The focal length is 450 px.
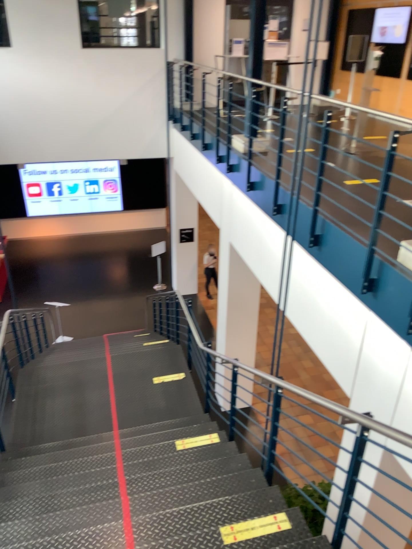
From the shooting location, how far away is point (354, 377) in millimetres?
3736

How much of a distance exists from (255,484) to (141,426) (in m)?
1.77

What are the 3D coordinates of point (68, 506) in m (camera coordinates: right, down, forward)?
(-0.96, 1.67, 3.18)

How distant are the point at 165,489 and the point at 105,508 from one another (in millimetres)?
428

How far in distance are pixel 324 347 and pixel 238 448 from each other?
1240 mm

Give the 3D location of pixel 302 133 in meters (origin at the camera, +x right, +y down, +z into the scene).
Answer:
(0.86, -1.20, 4.01)

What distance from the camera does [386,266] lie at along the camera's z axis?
329 cm

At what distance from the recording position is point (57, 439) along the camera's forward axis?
458 cm

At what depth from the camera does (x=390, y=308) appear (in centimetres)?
331

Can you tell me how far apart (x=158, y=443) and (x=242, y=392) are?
964 millimetres

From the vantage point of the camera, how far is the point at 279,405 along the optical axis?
119 inches

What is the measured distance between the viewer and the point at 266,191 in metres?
4.98

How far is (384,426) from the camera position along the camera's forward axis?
3467mm

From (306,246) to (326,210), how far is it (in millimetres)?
468

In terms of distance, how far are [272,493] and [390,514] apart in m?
1.78

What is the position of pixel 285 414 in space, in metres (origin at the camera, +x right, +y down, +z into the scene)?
(0.52, 0.94, 2.92)

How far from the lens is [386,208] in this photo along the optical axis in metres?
3.04

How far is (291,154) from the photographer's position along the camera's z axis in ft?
14.2
